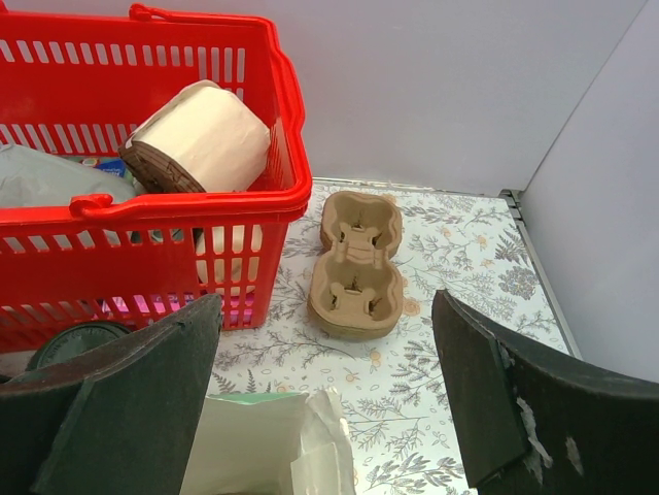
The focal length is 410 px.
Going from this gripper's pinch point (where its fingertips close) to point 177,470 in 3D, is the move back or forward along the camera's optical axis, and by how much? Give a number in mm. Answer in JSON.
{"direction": "back", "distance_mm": 41}

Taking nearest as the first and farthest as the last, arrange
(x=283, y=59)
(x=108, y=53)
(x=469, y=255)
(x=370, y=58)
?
(x=283, y=59)
(x=108, y=53)
(x=370, y=58)
(x=469, y=255)

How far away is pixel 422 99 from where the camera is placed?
1.937ft

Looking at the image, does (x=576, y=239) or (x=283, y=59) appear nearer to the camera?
(x=283, y=59)

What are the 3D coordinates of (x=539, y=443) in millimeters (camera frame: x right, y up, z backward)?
(39, -35, -74)

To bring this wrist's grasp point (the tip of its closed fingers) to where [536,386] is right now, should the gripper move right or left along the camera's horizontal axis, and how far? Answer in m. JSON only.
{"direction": "right", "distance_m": 0.040}

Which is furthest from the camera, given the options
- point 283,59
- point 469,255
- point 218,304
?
point 469,255

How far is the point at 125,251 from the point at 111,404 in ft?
0.869

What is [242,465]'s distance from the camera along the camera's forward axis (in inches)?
11.04

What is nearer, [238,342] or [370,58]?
[238,342]

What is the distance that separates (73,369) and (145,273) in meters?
0.283

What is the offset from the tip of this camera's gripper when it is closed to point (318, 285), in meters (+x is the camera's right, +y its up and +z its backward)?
(-0.011, -0.018, -0.308)

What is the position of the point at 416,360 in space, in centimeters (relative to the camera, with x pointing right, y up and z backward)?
(10.4, -12.9, -48.3)

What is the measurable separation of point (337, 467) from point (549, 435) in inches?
4.76

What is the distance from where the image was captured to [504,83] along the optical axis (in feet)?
1.877

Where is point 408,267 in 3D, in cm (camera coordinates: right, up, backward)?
(11.1, -2.2, -57.3)

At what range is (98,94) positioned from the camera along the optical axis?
0.490 m

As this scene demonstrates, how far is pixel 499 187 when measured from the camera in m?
0.716

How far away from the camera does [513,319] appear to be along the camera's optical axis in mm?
539

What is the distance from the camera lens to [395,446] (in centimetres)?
41.8

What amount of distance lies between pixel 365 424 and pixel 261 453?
0.193 meters

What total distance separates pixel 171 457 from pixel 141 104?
1.680ft

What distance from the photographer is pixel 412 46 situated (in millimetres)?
532

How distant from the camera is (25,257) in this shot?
0.294m

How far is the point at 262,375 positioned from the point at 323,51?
0.418 m

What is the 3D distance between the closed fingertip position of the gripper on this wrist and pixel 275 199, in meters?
0.150

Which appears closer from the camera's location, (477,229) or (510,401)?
(510,401)
